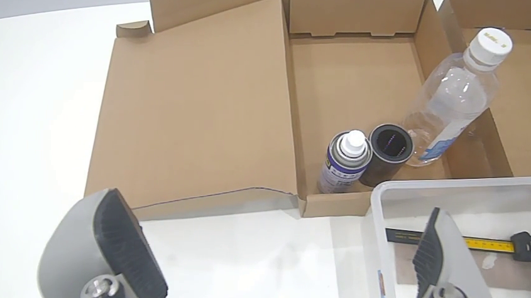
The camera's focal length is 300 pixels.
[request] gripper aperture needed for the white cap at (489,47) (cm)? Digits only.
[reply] 3.5
